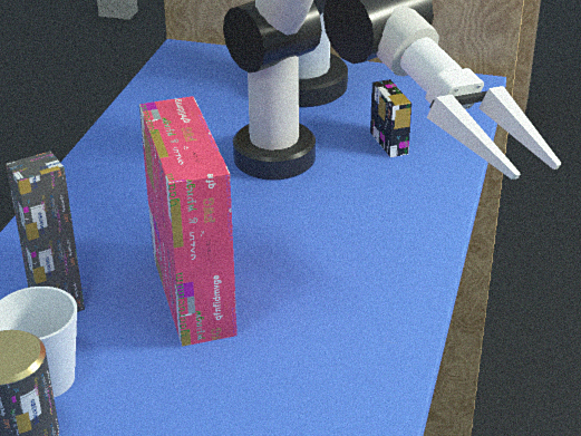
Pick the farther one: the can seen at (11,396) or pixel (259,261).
Between the can seen at (11,396) and pixel (259,261), the more distant from the lens is pixel (259,261).
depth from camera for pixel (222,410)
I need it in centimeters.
The distance between the lens and pixel (222,410) is 107.0 cm.
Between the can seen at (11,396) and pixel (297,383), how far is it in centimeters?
As the crow flies, pixel (297,383) to the can seen at (11,396) is 29.3 cm.
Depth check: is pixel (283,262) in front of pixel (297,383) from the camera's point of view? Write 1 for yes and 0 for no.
0
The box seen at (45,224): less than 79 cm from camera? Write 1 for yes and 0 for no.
0
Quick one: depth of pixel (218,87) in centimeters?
The estimated depth of pixel (218,87) from the camera is 164.0 cm.
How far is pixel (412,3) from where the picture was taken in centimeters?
Measured from the camera, pixel (412,3) is 119.9 cm away.
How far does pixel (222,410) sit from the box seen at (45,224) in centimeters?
Pixel (222,410) lies at a distance from the box seen at (45,224) of about 26.7 cm.
